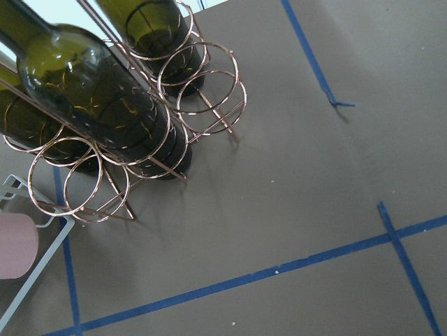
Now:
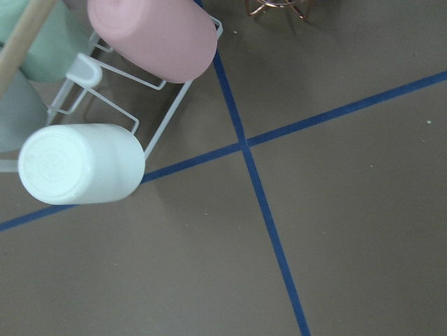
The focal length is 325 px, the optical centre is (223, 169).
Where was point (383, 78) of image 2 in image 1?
[196, 276]
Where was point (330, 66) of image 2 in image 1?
[153, 261]
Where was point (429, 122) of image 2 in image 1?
[233, 323]
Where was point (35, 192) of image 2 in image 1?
out of view
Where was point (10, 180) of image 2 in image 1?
out of view
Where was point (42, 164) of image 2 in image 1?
out of view
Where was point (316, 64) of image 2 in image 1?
[143, 259]
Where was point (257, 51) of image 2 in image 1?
[98, 243]
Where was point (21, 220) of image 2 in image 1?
out of view
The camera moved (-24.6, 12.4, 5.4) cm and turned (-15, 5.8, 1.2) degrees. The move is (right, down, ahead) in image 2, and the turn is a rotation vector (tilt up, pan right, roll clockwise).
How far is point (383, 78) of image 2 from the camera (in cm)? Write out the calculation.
Match in image 1: (196, 276)
Lens distortion: small
Corrected for the turn = (196, 276) rotated by (15, -5.8, -1.2) degrees = (166, 189)
Shift in x = 166 - 383 = -217 px
Pixels from centre = 166 - 223 = -57 px
Depth = (focal length * move right - pixels from centre * move ahead) / shift = (325 * (-24.6) - (-57) * 5.4) / (-217) = (-7995 - (-307.8)) / (-217) = -7687.2 / (-217) = 35.4 cm
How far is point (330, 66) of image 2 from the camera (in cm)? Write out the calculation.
Match in image 1: (153, 261)
Lens distortion: small
Corrected for the turn = (153, 261) rotated by (15, -5.8, -1.2) degrees = (122, 176)
Shift in x = 122 - 330 = -208 px
Pixels from centre = 122 - 223 = -101 px
Depth = (focal length * move right - pixels from centre * move ahead) / shift = (325 * (-24.6) - (-101) * 5.4) / (-208) = (-7995 - (-545.4)) / (-208) = -7449.6 / (-208) = 35.8 cm
